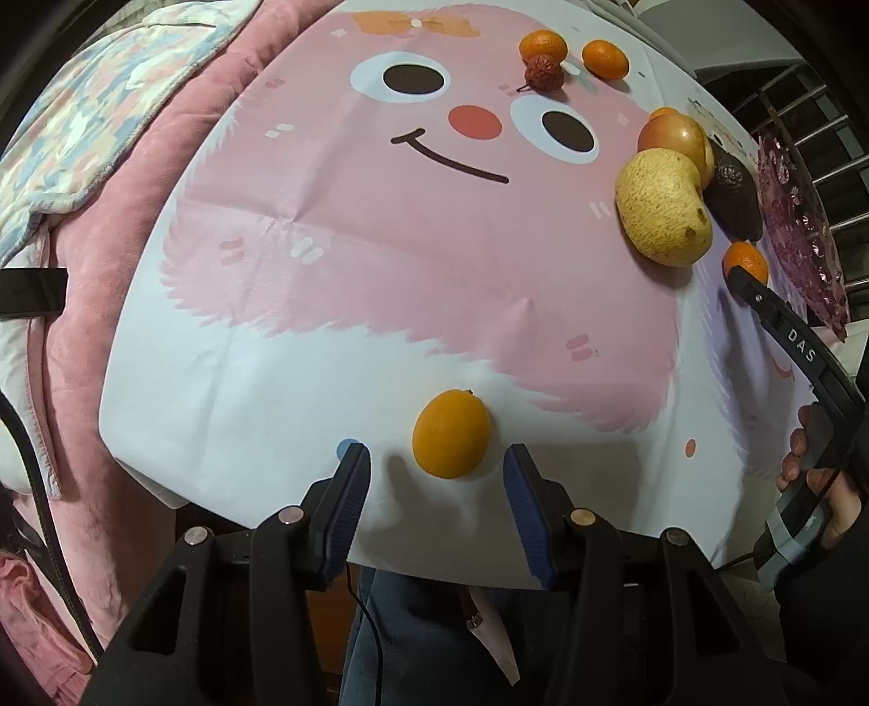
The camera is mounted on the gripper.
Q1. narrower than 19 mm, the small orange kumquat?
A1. no

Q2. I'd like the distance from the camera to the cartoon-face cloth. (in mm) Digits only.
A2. 151

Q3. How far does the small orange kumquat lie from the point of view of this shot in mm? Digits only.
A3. 124

